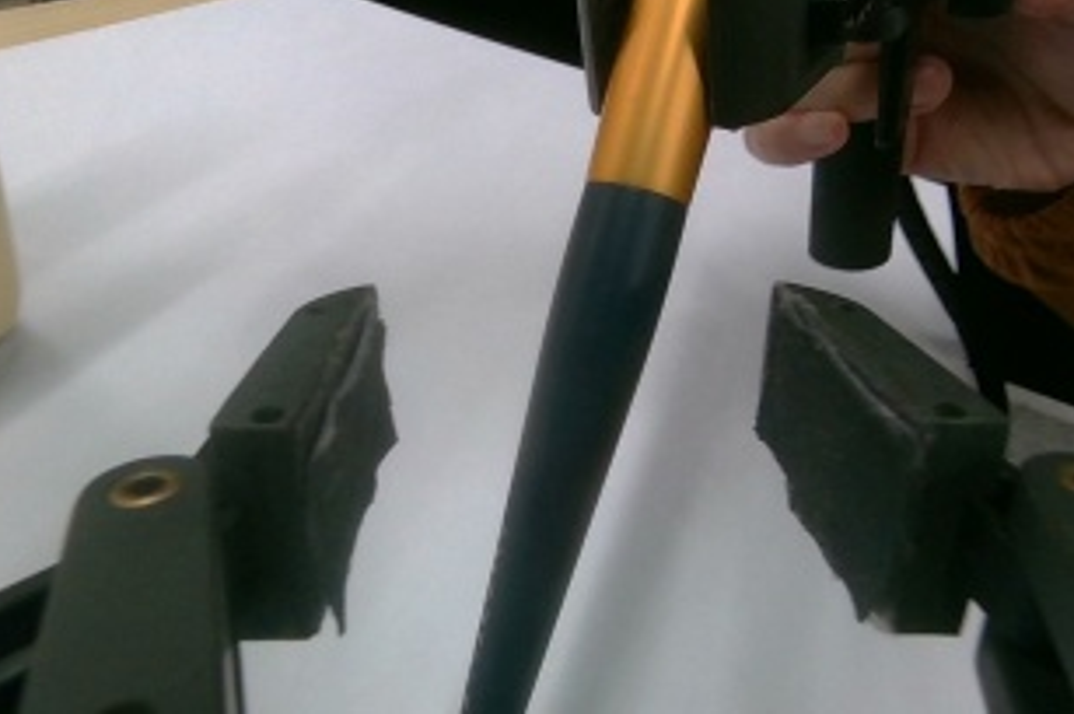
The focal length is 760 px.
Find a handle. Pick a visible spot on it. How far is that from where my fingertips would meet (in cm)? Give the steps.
Where the fingertips would meet: pixel (565, 344), depth ≈ 11.4 cm
Handle: pixel (582, 383), depth ≈ 11.4 cm
Ahead = object depth − fingertip depth = 11.4 − 11.4 = 0.0 cm
Right of the fingertips ≈ 0.3 cm
Down from the fingertips ≈ 0.6 cm
Straight-line distance = √(ahead² + right² + down²) = √(0.0² + 0.3² + 0.6²) = 0.7 cm
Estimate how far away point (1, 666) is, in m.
0.064
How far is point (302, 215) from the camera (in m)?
0.322
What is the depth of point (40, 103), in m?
0.358
